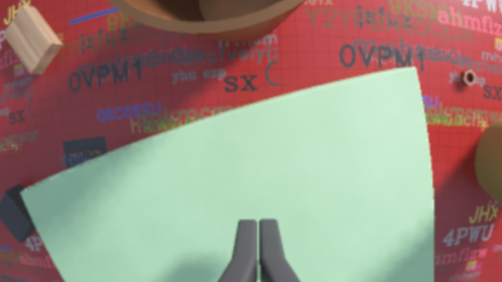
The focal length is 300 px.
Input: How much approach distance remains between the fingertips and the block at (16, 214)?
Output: 31mm.
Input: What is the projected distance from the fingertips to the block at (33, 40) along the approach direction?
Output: 69mm.
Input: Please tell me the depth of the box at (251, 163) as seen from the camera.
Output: 154mm.
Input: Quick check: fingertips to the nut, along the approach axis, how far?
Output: 60mm.
